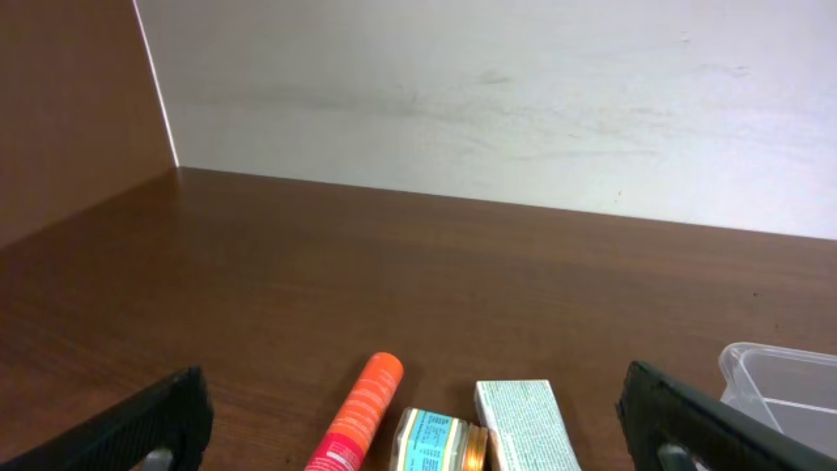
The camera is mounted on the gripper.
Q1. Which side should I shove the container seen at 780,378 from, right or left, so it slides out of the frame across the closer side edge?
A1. Left

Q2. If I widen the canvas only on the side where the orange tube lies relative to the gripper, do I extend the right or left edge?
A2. Left

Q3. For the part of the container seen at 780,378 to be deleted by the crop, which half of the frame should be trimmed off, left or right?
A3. Right

